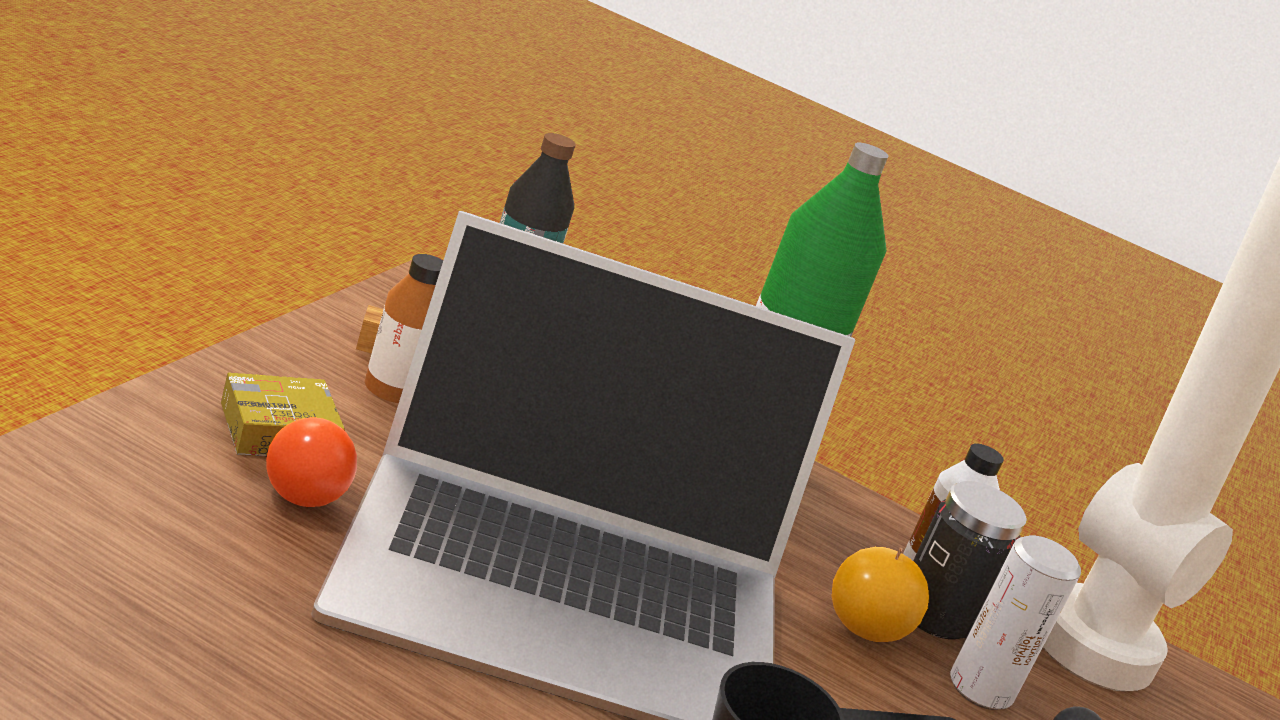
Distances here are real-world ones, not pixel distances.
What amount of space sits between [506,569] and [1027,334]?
11.599 ft

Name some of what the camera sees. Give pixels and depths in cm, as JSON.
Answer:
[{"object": "box", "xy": [271, 407], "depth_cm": 125.1}, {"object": "jar", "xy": [965, 555], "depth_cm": 127.4}]

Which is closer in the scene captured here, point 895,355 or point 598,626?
point 598,626

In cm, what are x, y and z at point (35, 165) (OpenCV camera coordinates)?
(-132.2, -42.5, 352.4)

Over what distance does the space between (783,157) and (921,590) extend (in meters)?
4.091

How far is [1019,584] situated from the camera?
1.198 meters

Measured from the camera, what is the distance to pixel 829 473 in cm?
150.7

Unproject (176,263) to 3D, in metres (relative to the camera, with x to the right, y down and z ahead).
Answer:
(-0.958, -0.199, 3.330)

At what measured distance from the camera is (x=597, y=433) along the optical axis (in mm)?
1280

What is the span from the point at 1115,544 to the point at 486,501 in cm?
50.6

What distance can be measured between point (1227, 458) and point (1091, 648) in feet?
0.634

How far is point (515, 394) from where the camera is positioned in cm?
127.4

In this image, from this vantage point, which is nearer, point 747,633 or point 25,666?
point 25,666

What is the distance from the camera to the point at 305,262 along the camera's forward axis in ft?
11.538

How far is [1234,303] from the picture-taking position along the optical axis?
118.6cm

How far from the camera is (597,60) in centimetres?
556.3

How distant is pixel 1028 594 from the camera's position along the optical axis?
119.5cm

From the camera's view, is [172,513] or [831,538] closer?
[172,513]
